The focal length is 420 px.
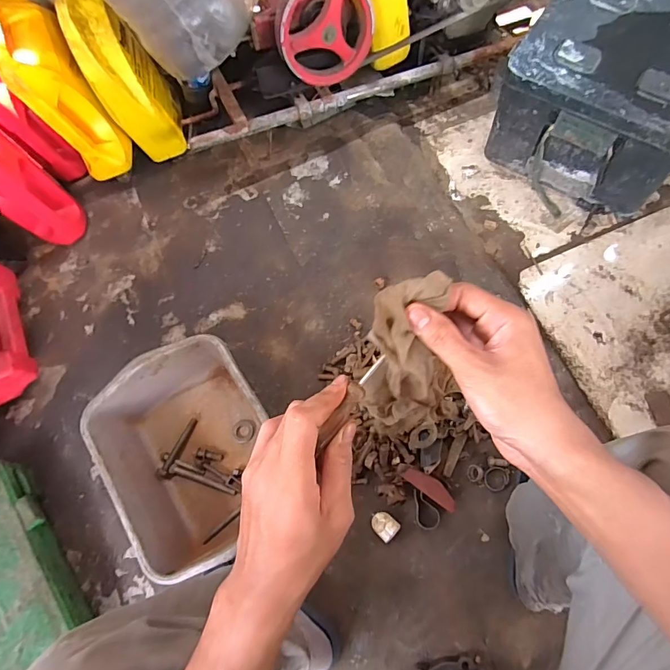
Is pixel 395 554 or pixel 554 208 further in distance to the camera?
pixel 554 208

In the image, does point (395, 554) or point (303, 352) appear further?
point (303, 352)

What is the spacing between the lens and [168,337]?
896 mm

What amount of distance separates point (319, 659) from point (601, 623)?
17.07 inches

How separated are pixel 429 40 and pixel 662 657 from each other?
1.10 m

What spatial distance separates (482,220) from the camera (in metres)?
0.91

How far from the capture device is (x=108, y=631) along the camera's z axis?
1.108 feet

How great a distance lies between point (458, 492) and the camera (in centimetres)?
70.8

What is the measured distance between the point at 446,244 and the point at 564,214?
11.04 inches

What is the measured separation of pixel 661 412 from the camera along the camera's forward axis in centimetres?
72.7

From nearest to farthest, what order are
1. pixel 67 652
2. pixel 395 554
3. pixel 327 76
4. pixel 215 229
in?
pixel 67 652 → pixel 395 554 → pixel 327 76 → pixel 215 229

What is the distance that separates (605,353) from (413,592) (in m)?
0.56

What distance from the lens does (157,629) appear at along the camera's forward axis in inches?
13.78

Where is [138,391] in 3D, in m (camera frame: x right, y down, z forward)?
(-0.339, 0.100, 0.780)

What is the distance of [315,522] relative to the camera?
255mm

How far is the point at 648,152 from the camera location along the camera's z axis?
2.317 feet

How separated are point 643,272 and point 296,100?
800 mm

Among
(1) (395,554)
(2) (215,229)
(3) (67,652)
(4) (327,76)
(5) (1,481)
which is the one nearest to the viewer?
(3) (67,652)

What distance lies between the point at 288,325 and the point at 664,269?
78.4cm

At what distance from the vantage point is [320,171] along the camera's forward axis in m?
0.99

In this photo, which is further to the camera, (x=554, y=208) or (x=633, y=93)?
(x=554, y=208)

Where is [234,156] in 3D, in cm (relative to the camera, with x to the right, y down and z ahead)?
(-23.2, -42.3, 103.4)

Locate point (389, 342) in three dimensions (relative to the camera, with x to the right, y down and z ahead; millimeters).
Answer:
(35, 5, 262)
